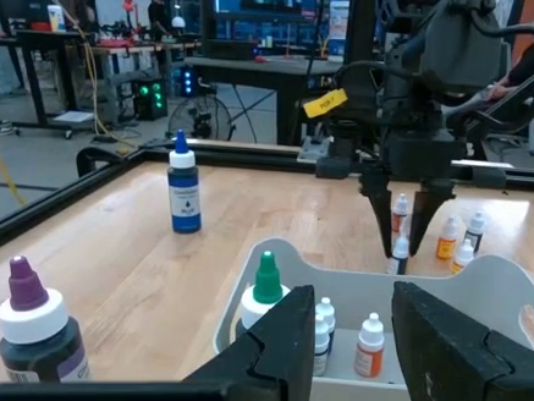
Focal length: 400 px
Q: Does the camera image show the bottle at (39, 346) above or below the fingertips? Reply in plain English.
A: The bottle at (39, 346) appears below the fingertips in the camera image.
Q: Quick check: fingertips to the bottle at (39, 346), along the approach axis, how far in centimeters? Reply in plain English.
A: Only counting the approach direction, the bottle at (39, 346) is forward of the fingertip plane by 5.7 cm.
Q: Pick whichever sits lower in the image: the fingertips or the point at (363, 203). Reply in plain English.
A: In the image, the fingertips appear lower than the point at (363, 203).
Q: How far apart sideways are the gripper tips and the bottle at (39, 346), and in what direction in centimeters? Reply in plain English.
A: The lateral shift required before the jaws line up with the bottle at (39, 346) is 14.0 cm left.
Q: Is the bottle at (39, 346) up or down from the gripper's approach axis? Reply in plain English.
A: In gripper coordinates, pointing straight at the bottle at (39, 346) requires the gripper to move down.
